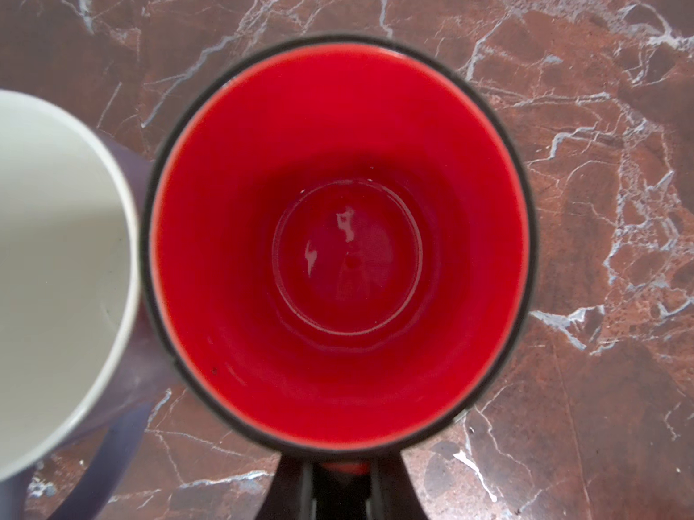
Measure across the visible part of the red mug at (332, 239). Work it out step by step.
Physical size ≈ 8.9 cm
Endpoints: (191, 106), (487, 386)
Size in pixels = √((487 − 191)² + (386 − 106)²) = 407 px
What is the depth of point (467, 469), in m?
0.14
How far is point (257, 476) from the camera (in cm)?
14.5
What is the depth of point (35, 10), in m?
0.17
